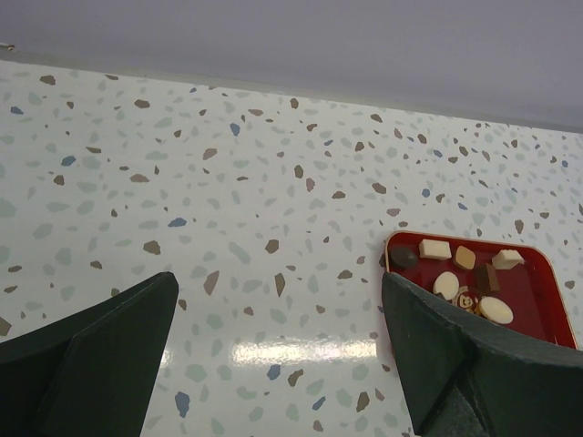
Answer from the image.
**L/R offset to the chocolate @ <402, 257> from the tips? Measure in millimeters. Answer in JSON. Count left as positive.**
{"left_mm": -133}

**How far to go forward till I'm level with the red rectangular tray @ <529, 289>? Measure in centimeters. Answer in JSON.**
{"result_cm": 15.9}

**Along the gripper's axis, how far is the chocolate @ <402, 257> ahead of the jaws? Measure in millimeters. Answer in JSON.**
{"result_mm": 167}

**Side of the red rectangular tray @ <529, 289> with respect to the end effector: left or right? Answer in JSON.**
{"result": "right"}

